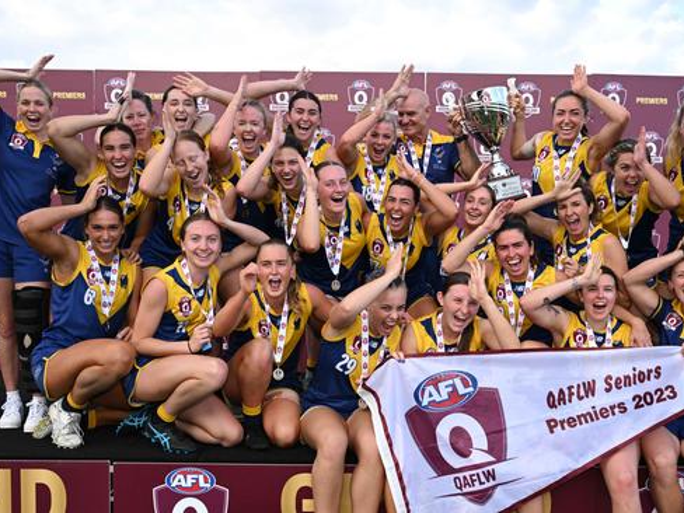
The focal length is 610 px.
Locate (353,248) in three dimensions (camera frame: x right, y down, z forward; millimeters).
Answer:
(73, -48, 3812)

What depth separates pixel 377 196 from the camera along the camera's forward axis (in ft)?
13.3

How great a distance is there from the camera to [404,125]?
171 inches

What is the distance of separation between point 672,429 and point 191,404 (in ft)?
8.17

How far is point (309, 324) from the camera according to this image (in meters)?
3.68

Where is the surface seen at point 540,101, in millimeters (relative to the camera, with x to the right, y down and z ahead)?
(2098, -1642, 6537)

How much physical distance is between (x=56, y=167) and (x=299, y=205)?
150 cm

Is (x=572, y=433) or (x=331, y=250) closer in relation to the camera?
(x=572, y=433)

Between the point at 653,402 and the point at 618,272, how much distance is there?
80cm

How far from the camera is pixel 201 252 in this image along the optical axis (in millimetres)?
3257

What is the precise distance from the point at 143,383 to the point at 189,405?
279 millimetres

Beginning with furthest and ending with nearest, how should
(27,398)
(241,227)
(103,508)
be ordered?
(27,398) → (241,227) → (103,508)

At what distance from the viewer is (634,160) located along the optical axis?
3.82 metres

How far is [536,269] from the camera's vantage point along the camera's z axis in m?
3.57

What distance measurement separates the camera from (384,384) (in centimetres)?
302

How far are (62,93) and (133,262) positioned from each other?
389 cm

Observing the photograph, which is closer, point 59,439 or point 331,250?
point 59,439

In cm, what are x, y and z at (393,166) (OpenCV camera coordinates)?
(35, -62, 415)

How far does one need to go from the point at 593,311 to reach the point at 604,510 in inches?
39.2

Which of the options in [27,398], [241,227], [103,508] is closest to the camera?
[103,508]

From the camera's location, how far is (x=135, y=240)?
3.96 meters

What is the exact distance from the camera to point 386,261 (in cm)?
380

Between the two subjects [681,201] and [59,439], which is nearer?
[59,439]
